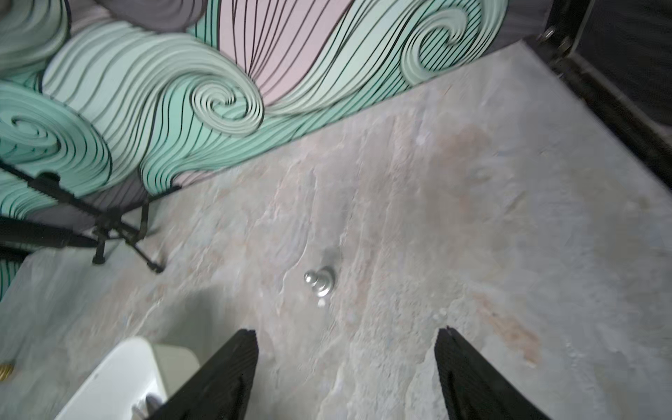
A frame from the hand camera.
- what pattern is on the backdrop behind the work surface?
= It has wavy, swirling lines with spiral curls.
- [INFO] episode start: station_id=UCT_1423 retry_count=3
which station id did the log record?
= The log recorded station id UCT_1423.
- My fingers vs the box seen at (120,374): how far apart, left to right? (in cm)
= left: 26.4
- the depth at the box seen at (120,374)? (in cm)
= 27.9
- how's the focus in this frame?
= Soft and a bit blurry
- How far off are the gripper fingertips from the silver pawn seen at (320,281)? (in cm)
= 15.9
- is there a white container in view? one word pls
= Yes
